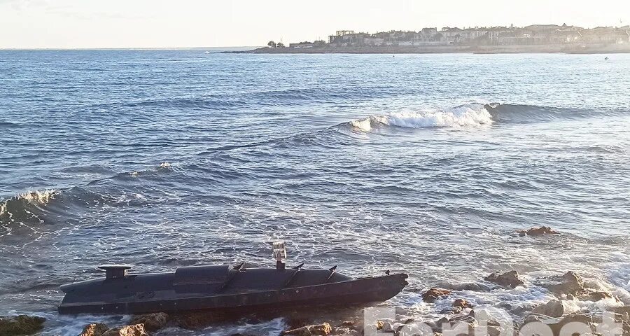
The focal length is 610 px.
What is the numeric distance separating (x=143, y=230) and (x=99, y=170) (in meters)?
8.91

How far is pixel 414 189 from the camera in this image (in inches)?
877

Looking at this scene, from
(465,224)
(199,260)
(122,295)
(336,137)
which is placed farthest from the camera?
(336,137)

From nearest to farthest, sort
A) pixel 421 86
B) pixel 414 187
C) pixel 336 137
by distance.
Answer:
1. pixel 414 187
2. pixel 336 137
3. pixel 421 86

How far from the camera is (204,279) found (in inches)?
458

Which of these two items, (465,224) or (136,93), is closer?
(465,224)

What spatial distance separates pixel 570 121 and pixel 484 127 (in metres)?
6.79

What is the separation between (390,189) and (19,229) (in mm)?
12349

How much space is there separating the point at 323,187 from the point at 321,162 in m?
5.04

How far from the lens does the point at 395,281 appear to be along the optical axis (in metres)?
11.5

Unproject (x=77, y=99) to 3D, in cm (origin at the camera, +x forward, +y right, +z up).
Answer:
(5506, -2146, 623)

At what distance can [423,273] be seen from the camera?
13984 mm

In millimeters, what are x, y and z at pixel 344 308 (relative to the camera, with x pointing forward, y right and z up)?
(11891, 566, -2736)

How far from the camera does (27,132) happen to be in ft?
116

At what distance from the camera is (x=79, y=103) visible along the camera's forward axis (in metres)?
50.8

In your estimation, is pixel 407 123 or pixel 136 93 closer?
pixel 407 123

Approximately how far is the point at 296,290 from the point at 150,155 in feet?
63.2

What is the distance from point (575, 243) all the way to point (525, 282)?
12.1 ft

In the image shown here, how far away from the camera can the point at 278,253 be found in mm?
11844

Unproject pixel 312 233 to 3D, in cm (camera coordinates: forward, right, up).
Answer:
(1714, -7, -184)

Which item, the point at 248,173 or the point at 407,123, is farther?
the point at 407,123

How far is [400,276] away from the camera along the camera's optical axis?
11.5 meters

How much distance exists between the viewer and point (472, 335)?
10203mm
